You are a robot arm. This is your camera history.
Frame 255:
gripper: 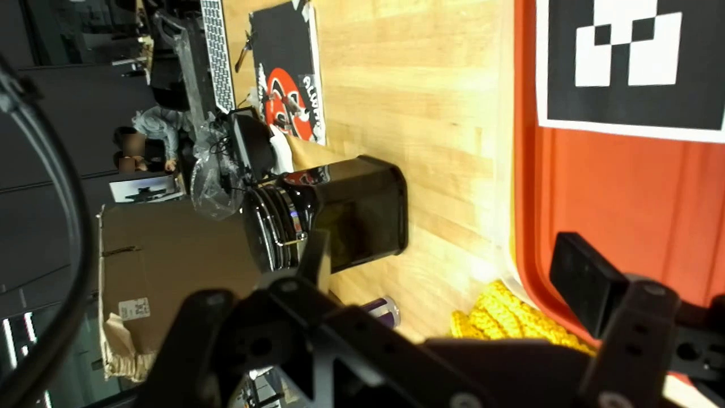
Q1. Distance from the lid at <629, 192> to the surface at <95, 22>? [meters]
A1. 5.46

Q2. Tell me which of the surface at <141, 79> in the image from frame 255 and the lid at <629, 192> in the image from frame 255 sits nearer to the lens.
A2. lid at <629, 192> in the image from frame 255

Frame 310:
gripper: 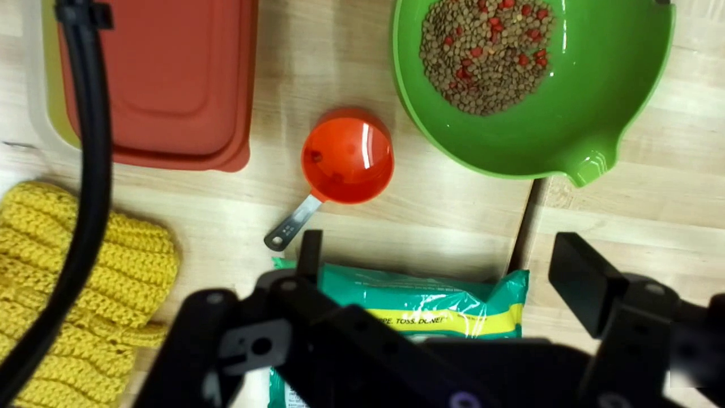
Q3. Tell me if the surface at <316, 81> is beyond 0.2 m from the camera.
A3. Yep

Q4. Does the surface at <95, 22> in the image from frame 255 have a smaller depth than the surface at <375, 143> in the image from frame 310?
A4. Nope

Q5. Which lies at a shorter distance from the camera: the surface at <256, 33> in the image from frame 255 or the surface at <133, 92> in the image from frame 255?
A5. surface at <256, 33> in the image from frame 255

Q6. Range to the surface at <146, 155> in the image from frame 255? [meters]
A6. 4.01

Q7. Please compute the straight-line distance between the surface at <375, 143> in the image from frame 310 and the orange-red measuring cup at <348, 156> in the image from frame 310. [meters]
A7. 0.03

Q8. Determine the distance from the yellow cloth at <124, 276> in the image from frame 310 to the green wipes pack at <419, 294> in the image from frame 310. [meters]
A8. 0.25

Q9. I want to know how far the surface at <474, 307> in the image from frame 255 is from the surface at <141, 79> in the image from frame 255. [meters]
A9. 4.93

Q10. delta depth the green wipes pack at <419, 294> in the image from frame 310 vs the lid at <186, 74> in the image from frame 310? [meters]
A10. 0.10

